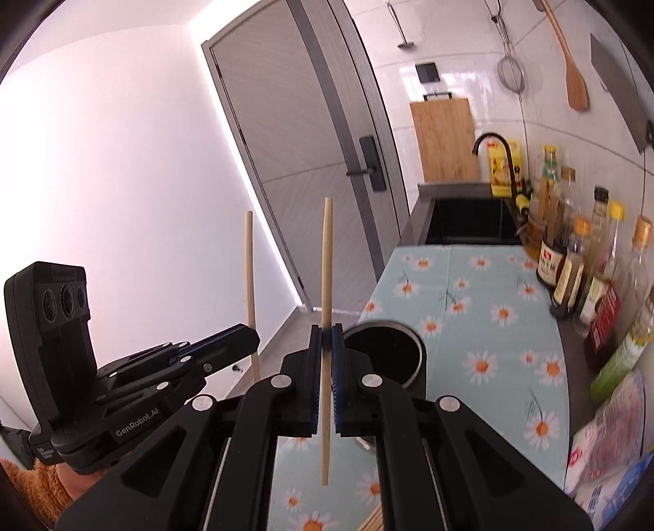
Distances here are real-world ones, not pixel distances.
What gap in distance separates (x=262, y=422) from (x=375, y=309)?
49.5 cm

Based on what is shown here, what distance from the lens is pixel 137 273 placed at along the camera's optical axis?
98.5cm

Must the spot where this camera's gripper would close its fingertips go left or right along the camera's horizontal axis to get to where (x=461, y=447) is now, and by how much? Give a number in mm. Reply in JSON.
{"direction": "right", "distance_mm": 35}

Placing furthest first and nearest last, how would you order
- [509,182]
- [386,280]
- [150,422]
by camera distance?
[509,182] > [386,280] > [150,422]

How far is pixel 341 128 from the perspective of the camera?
3.498ft

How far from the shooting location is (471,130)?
0.767 m

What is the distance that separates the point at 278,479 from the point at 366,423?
13.39 inches

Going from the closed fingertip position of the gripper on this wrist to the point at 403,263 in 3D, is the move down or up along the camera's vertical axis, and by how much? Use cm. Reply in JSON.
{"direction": "up", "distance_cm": 5.8}

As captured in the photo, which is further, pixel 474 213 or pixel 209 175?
pixel 209 175

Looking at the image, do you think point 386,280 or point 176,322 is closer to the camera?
point 386,280

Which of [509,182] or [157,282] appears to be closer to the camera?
[509,182]

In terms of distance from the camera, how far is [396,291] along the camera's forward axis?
0.562 metres

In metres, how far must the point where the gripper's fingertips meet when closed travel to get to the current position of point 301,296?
1.852

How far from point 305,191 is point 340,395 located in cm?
141.0

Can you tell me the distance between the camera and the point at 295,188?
1408 mm

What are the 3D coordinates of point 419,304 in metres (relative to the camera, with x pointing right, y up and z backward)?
(0.201, -0.070, -0.503)

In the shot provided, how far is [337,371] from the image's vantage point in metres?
0.086

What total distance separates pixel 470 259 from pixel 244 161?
140.9cm

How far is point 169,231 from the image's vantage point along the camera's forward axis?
1.129m

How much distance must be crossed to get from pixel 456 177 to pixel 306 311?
4.918ft

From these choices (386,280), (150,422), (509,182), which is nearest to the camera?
(150,422)

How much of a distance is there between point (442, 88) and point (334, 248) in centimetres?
109.2

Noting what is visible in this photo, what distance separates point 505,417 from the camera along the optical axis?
24.1cm

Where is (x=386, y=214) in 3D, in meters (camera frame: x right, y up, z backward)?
(0.320, 0.294, -1.241)

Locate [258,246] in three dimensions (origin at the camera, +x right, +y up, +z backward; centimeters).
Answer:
(-44.4, 16.8, -166.5)

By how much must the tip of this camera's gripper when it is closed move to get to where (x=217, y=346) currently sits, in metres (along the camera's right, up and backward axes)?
(-0.066, -0.009, -0.008)

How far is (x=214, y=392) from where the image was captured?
1.339m
